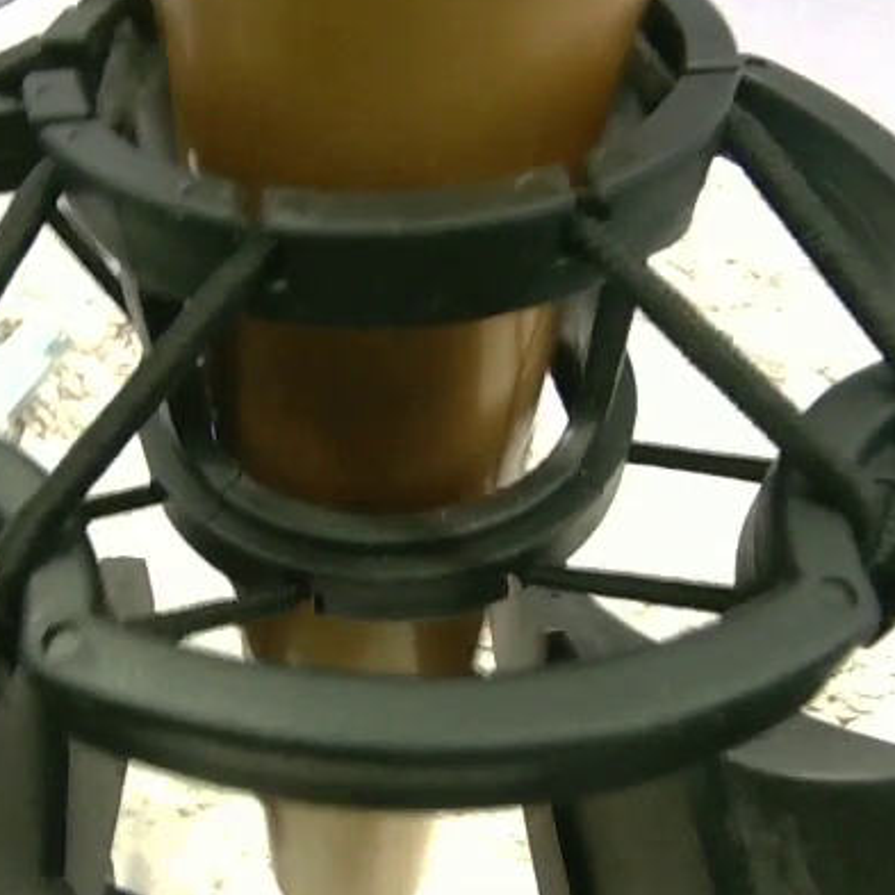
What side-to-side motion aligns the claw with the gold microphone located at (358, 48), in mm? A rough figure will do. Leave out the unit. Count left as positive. -6
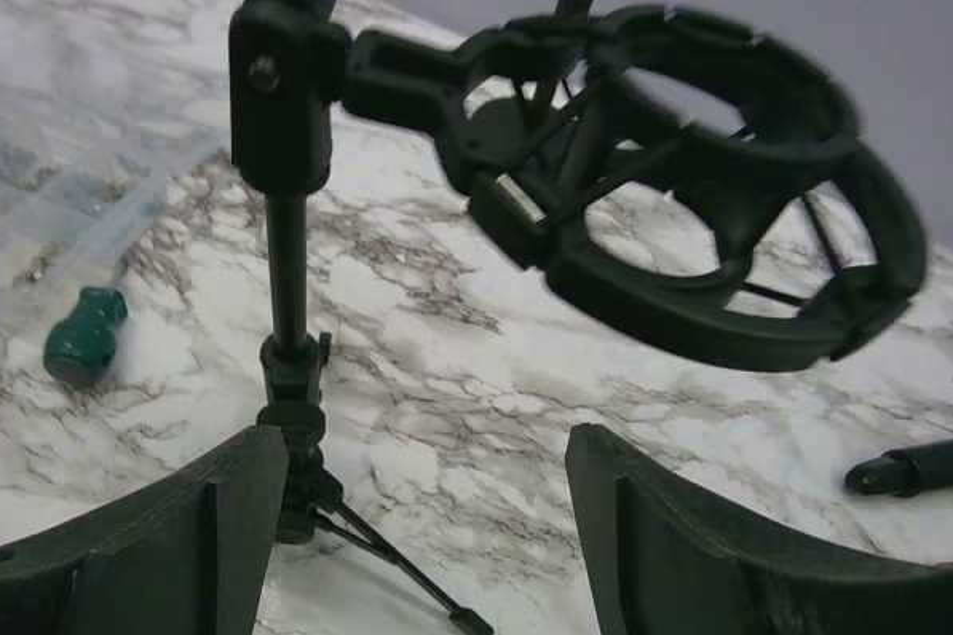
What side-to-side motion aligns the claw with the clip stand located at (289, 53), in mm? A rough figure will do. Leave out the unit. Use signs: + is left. +24
